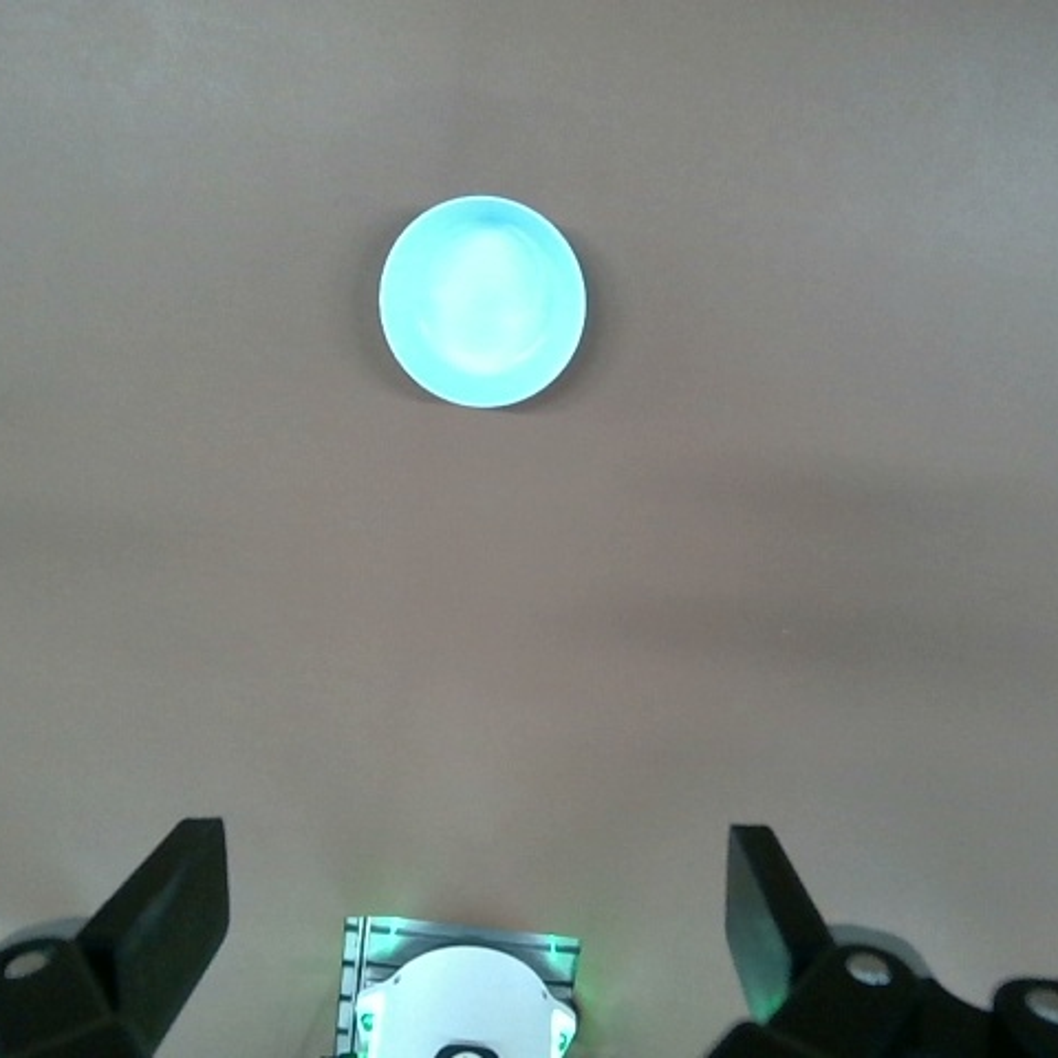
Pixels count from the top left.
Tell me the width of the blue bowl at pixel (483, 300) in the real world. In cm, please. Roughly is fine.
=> roughly 13 centimetres
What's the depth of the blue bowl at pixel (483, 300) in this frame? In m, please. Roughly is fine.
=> roughly 0.54 metres
